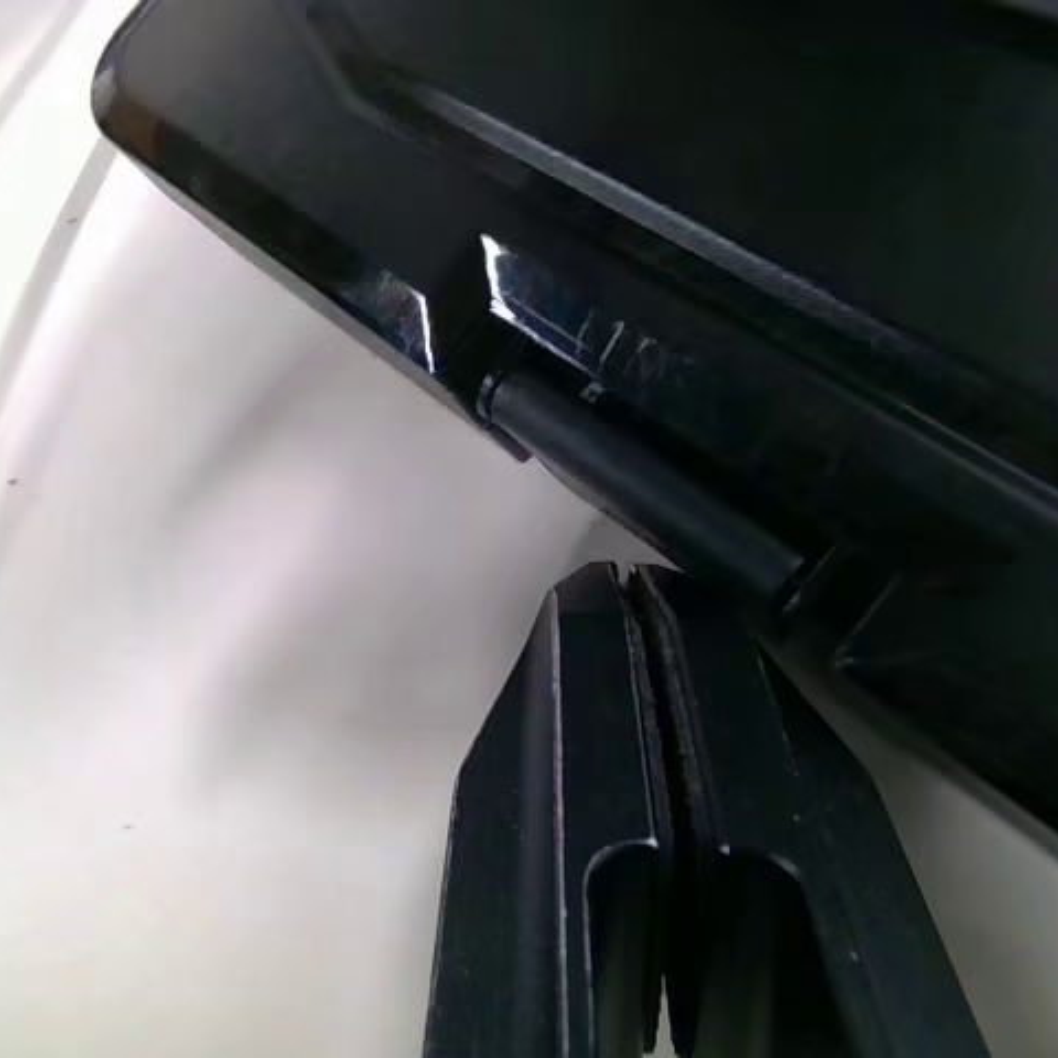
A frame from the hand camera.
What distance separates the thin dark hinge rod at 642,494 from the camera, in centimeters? approx. 7.6 centimeters
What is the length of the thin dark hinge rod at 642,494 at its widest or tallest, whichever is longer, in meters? approx. 0.032 meters
